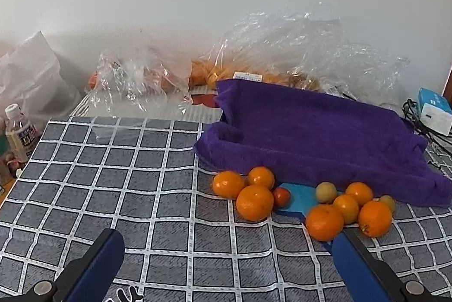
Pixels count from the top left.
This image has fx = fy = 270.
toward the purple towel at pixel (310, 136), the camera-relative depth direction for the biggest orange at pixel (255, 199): farther
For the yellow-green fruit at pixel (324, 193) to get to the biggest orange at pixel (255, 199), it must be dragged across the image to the left.
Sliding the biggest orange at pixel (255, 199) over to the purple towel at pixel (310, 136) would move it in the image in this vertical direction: up.
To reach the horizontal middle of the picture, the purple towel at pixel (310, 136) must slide left.
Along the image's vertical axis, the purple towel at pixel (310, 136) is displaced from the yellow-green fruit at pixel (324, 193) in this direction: up.
